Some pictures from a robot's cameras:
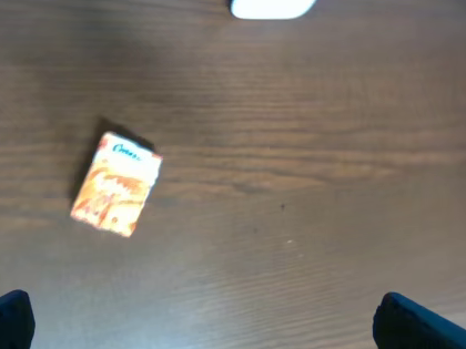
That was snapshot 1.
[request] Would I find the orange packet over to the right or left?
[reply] Left
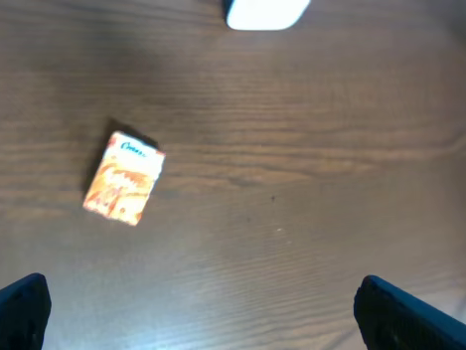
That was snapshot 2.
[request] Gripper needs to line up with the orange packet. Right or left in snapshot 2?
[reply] Left
